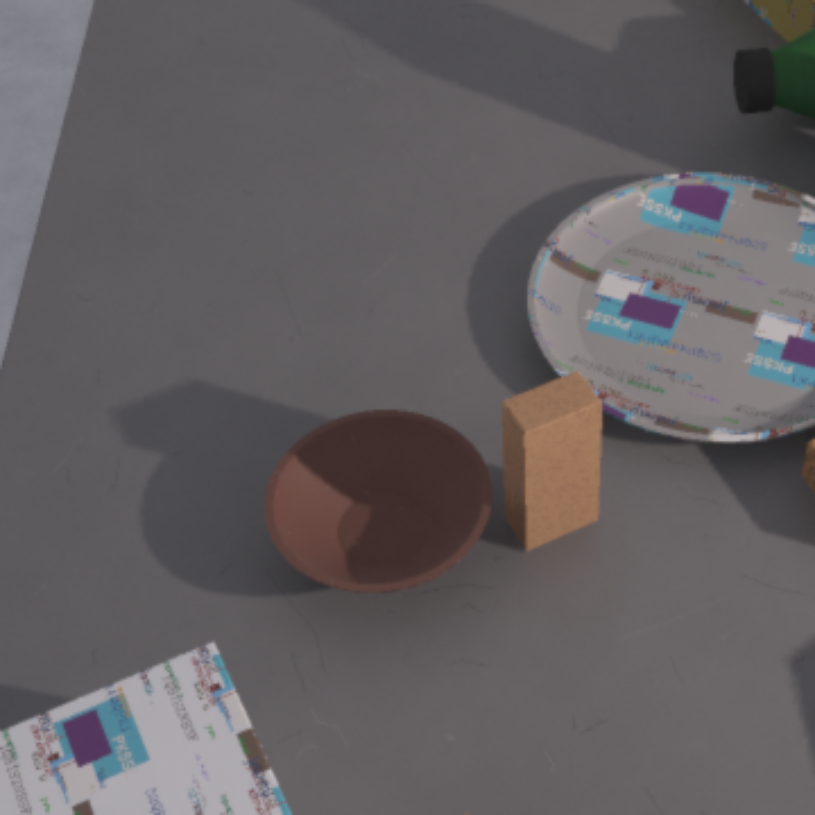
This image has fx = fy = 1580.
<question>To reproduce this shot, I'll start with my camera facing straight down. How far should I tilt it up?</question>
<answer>around 41°</answer>
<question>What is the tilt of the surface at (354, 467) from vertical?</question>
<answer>around 50°</answer>
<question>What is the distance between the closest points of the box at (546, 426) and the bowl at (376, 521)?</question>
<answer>around 0.5 centimeters</answer>
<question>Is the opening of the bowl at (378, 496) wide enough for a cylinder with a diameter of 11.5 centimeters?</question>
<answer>nope</answer>
